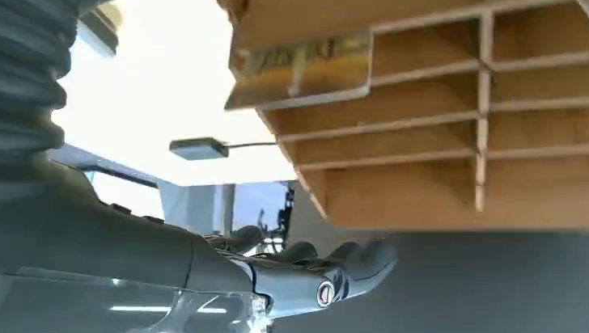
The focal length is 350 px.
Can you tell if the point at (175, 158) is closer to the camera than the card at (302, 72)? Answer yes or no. no
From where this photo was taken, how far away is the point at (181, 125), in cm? about 44.4 cm
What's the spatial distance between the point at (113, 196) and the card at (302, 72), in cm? about 411.6 cm
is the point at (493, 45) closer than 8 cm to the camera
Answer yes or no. no
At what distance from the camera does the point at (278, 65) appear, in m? about 0.138 m
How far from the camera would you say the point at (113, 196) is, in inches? about 147.7 in
